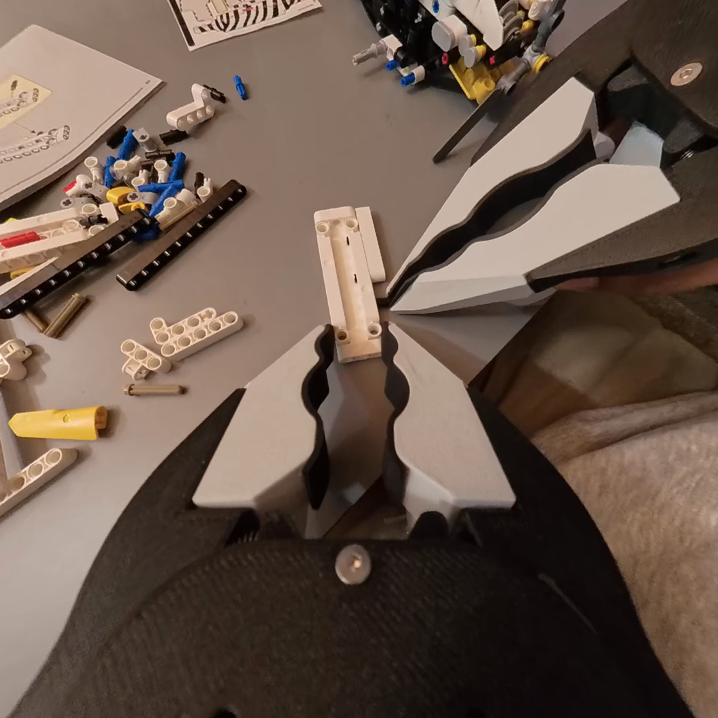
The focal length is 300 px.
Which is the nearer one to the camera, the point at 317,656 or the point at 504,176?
the point at 317,656

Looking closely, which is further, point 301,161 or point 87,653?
point 301,161

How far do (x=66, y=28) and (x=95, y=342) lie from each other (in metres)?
0.266

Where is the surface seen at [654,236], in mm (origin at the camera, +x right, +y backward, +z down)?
(83, -84, -34)

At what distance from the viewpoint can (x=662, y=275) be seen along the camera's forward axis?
0.107 meters

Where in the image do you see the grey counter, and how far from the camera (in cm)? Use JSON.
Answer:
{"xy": [295, 155], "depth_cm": 19.0}

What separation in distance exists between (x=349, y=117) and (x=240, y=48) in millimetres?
107

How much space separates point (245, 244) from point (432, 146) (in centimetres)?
13.3

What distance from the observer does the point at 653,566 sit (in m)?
0.114

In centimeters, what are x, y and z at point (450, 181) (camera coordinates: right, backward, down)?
(5.6, -18.3, -10.8)

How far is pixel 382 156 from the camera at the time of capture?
0.622 ft

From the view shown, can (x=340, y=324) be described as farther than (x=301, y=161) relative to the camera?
No

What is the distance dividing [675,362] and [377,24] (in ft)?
1.058

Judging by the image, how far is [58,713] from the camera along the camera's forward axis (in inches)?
1.49

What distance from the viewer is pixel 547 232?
0.102m

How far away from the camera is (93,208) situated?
17.1 cm

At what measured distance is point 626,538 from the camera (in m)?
0.123

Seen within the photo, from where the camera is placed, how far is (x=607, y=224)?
3.61 inches
